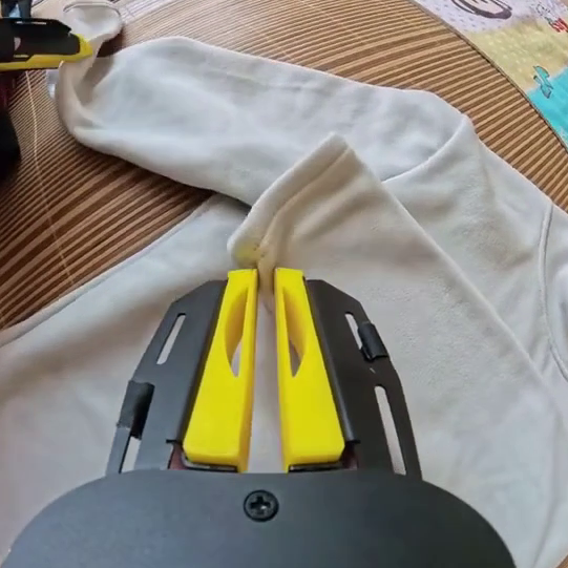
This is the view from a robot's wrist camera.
closest to lens, the point at 265,66 or the point at 209,245: the point at 209,245
distance from camera to the point at 133,196: 20.0 cm
measured depth of the point at 126,294: 17.7 cm
d(the point at 126,294, the point at 209,245): 6.5 cm
distance the point at 80,346 to the point at 106,380: 3.0 cm
